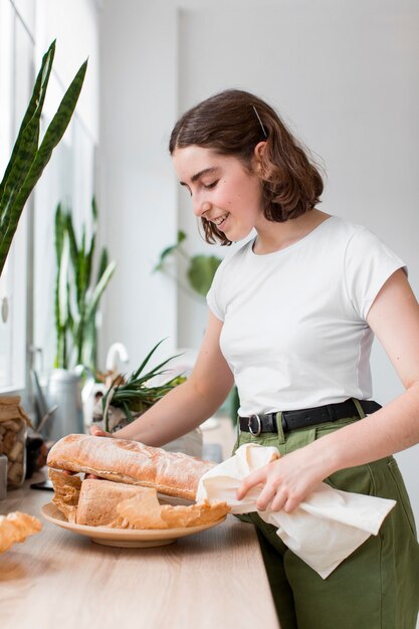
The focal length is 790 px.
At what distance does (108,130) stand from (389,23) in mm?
1844

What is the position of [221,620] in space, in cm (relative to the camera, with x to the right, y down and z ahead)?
(1, 34, 88)

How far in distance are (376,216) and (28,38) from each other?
8.87 ft

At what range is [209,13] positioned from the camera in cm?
474

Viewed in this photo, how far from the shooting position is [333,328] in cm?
133

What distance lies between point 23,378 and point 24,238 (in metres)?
0.47

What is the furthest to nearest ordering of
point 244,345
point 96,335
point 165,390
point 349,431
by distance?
1. point 96,335
2. point 165,390
3. point 244,345
4. point 349,431

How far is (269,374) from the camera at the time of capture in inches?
53.9

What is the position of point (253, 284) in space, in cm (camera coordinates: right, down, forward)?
(8, -5, 145)

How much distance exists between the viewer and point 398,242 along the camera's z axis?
15.6 ft

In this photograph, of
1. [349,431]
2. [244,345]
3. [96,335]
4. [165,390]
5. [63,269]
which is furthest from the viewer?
[96,335]

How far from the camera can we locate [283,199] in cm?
141

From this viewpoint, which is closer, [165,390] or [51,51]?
[51,51]

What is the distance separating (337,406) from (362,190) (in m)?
3.61

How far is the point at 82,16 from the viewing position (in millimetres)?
3893

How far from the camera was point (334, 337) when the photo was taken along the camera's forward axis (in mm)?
1333

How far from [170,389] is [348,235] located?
82cm

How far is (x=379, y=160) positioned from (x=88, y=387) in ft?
8.55

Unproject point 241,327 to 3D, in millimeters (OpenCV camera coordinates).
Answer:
(58, 23, 1418)

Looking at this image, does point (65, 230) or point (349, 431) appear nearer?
point (349, 431)

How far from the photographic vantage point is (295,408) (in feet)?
4.39

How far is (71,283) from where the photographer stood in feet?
12.6
